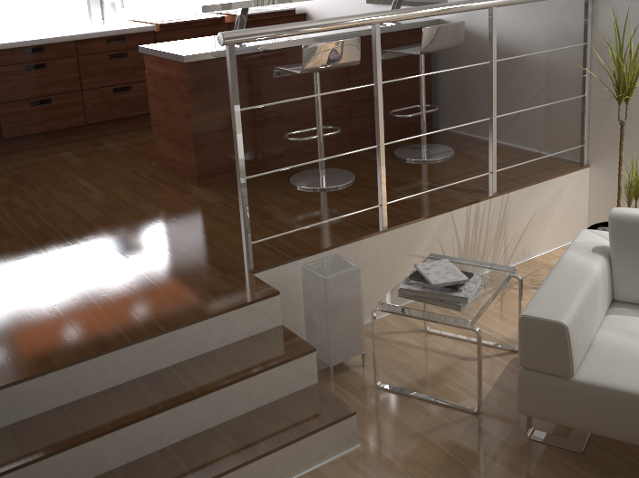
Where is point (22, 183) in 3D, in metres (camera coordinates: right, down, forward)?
(-1.87, -0.35, 4.98)

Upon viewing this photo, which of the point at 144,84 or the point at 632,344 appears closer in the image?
the point at 632,344

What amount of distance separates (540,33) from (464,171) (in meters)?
0.96

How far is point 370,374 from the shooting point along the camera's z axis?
3.55 m

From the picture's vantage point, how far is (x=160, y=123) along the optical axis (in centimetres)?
494

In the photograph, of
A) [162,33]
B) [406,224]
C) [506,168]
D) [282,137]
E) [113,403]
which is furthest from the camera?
[162,33]

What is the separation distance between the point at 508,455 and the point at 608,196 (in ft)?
7.11

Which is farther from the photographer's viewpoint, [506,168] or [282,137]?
[282,137]

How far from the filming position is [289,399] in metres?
3.13

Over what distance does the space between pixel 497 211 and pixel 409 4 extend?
1963 millimetres

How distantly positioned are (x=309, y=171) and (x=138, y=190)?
103 cm

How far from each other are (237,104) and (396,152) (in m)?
2.02

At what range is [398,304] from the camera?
3253mm

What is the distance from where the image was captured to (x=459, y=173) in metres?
4.65

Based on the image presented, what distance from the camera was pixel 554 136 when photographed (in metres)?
4.82

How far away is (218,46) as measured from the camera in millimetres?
4646

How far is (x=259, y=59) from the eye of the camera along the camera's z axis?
4.67 m

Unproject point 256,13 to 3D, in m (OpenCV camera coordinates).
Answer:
(-0.53, -1.90, 6.49)

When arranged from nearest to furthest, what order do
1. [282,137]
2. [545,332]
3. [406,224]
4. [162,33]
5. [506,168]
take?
[545,332] < [406,224] < [506,168] < [282,137] < [162,33]

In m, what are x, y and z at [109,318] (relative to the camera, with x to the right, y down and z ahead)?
(-0.83, 0.31, 3.18)

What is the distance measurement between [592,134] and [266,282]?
223 cm

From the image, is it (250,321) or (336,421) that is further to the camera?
(250,321)

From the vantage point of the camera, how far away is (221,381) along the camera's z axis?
118 inches
